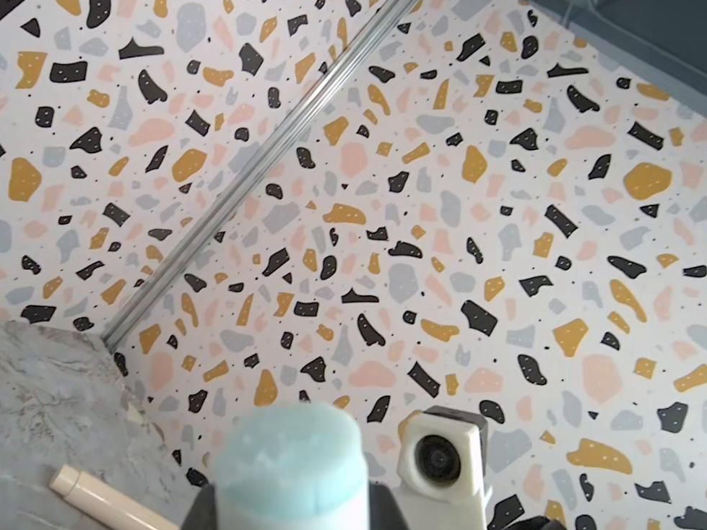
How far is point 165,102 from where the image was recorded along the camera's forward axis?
65.7 centimetres

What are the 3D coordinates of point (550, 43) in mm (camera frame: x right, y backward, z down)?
(333, -862, -357)

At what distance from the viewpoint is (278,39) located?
0.75m

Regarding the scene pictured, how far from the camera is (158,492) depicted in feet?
2.14

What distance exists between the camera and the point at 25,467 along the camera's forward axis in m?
0.50

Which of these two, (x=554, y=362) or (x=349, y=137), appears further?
(x=349, y=137)

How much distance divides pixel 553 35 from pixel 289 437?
949 millimetres

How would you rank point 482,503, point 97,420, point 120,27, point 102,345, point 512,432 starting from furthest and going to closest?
point 102,345 → point 512,432 → point 97,420 → point 120,27 → point 482,503

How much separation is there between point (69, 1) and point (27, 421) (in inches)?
17.89

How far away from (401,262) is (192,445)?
456mm

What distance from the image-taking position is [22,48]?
1.561 feet

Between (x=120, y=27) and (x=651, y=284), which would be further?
(x=651, y=284)

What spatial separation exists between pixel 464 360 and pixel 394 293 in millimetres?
144

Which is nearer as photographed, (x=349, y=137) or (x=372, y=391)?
(x=372, y=391)

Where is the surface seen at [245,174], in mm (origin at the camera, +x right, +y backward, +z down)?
(-204, -877, -157)

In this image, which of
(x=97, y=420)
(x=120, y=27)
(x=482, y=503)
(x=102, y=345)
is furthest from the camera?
(x=102, y=345)

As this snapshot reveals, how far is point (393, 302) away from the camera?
811 mm

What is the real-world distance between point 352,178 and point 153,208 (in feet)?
1.13

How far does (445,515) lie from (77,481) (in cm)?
45.5

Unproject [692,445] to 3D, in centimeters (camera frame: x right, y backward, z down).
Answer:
(43.8, -69.8, 21.8)

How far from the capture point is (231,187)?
877 mm

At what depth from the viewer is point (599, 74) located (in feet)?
2.76

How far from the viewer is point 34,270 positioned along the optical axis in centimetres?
66.5
